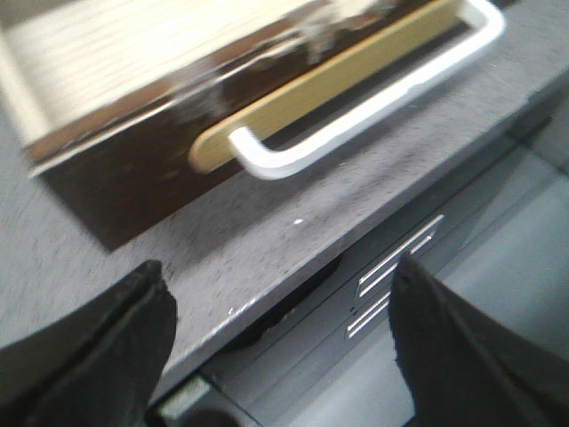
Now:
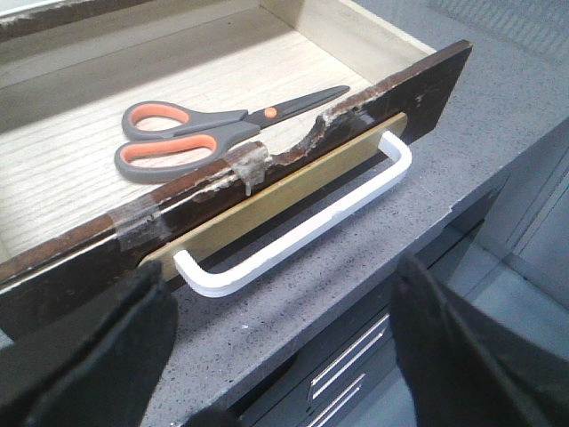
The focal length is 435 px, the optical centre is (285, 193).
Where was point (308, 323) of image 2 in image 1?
[363, 217]
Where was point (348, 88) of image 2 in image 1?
out of view
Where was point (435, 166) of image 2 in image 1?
[509, 52]
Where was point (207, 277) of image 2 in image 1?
[267, 157]
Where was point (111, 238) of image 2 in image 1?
[169, 106]
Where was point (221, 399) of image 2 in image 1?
[277, 289]
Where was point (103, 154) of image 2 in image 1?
[147, 32]
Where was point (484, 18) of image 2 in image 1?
out of view
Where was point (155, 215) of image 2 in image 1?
[213, 82]
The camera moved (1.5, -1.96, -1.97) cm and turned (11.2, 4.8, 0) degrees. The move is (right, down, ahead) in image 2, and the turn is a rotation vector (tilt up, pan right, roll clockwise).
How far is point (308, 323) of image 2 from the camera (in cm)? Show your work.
In image 1: (363, 217)
Lens distortion: small
With the camera's turn undone = (363, 217) rotated by (-11.2, -4.8, 0) degrees = (328, 304)
Disparity in x = 328 − 308 = 20 px
Pixels from centre = 328 − 285 = 43 px
Depth = (focal length × move right − pixels from centre × move ahead) / disparity = (435 × 1.5 − 43 × (-1.97)) / 20 = (652.5 − (-84.71)) / 20 = 737.21 / 20 = 36.9 cm
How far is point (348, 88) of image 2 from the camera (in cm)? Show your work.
In image 1: out of view, so can't triangulate
Depth ≈ 36.5 cm
